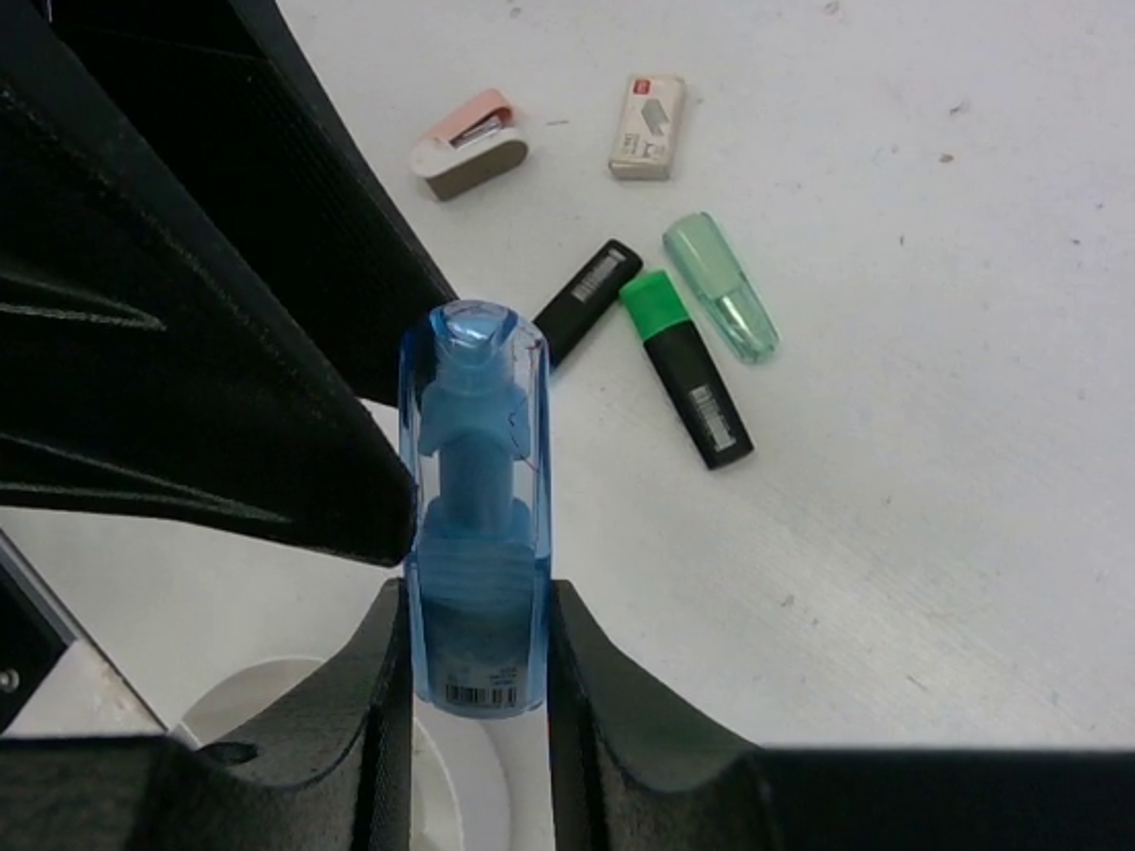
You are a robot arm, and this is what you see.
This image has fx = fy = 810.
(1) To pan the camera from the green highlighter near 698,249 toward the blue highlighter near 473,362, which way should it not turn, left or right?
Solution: right
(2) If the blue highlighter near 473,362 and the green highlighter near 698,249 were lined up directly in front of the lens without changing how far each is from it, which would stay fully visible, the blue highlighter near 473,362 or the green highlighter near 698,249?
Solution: the blue highlighter
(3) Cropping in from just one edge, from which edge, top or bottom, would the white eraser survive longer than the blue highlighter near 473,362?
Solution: bottom
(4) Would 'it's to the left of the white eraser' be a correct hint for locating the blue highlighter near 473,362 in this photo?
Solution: yes
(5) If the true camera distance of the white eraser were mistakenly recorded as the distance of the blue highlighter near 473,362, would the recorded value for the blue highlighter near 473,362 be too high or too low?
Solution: too high
